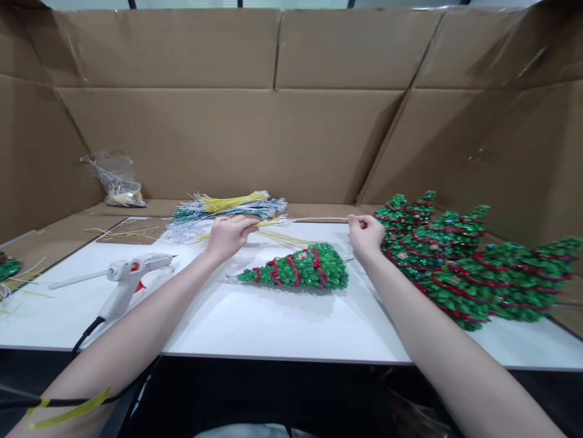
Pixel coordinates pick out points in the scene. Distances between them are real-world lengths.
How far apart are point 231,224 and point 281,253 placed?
166 millimetres

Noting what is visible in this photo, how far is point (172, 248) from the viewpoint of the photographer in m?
0.398

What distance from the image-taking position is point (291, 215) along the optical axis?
63.8cm

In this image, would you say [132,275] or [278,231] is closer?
[132,275]

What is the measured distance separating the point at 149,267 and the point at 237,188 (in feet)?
1.546

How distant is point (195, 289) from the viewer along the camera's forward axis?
255mm

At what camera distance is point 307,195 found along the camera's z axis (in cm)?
72.7

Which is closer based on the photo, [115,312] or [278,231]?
[115,312]

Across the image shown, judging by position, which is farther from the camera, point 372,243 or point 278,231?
point 278,231

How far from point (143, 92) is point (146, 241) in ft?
1.779

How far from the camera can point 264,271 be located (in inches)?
12.63

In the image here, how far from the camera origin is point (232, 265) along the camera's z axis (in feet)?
1.226

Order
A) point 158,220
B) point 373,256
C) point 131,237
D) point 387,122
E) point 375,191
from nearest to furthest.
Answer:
point 373,256, point 131,237, point 158,220, point 387,122, point 375,191

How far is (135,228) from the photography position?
43.2 cm

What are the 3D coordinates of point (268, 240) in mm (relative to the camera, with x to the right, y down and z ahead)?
(-60, 72, 481)

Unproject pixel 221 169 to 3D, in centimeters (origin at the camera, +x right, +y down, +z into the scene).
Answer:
(-23.6, -22.3, 60.6)

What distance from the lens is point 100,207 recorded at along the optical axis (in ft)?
1.701

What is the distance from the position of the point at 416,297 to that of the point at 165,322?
326 mm

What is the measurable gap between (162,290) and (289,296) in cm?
20.0

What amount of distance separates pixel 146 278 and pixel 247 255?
0.204m

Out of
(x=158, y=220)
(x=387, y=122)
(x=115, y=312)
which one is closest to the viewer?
(x=115, y=312)

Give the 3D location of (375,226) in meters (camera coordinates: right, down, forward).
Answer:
(0.151, 0.018, 0.400)

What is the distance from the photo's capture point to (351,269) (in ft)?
1.396
